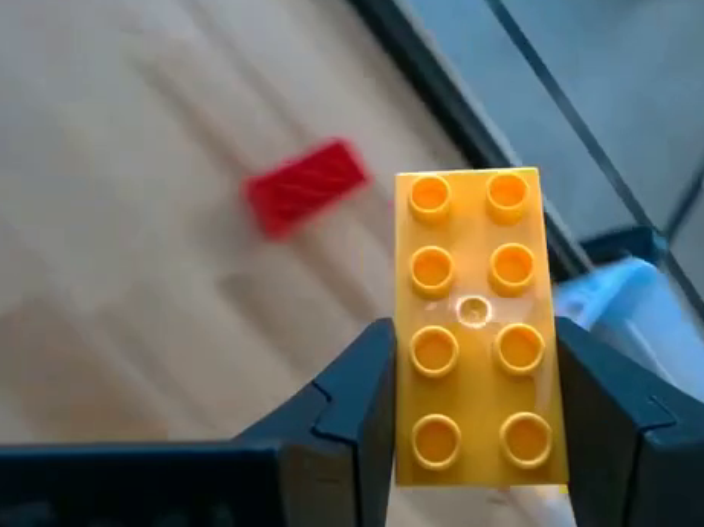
Of the yellow block at pixel 478,394 and the red block at pixel 287,193, the one with the larger depth is the red block.
The red block at pixel 287,193 is approximately three centimetres in width.
Tip to tip, the yellow block at pixel 478,394 measures about six centimetres.
